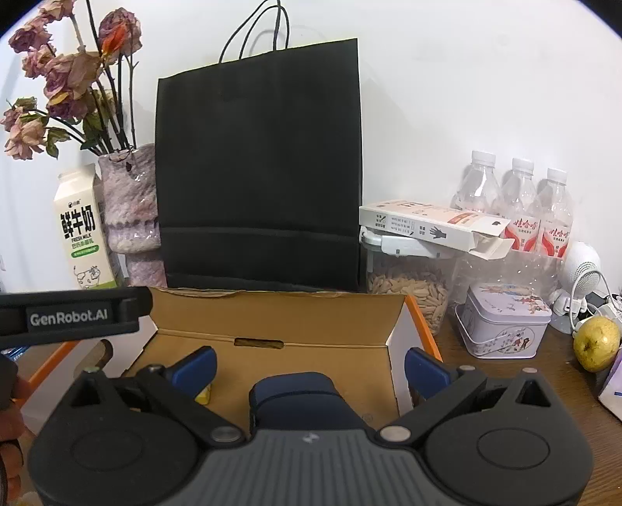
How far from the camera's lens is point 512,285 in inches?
12.39

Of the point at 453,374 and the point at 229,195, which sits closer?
the point at 453,374

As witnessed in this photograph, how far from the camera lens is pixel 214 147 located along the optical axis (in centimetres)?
28.1

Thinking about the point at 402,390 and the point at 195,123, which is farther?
the point at 195,123

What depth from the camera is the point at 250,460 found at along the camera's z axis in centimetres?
4.7

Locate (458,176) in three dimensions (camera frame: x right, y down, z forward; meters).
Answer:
(0.198, -0.141, 0.338)

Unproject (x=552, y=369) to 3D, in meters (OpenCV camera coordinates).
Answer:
(0.293, 0.108, 0.247)

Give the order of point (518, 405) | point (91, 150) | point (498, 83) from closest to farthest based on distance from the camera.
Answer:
point (518, 405) → point (498, 83) → point (91, 150)

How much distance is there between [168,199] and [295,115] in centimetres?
18.5

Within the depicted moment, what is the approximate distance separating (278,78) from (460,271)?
0.297 m

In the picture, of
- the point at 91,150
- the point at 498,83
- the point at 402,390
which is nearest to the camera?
the point at 402,390

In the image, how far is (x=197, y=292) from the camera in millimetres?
306

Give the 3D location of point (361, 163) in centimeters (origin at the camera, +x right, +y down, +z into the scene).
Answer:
(4.6, -10.9, 25.1)

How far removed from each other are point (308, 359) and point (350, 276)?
9.9 cm

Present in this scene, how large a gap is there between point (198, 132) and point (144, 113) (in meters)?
0.233

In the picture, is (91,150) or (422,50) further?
(91,150)

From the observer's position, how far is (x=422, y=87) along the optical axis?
0.297 meters

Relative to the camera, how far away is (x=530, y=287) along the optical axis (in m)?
0.318

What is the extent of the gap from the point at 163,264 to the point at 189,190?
0.111 metres

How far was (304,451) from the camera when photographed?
0.165ft

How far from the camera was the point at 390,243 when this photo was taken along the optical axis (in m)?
0.281

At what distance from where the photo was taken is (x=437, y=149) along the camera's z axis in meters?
0.329

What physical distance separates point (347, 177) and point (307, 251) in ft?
0.292
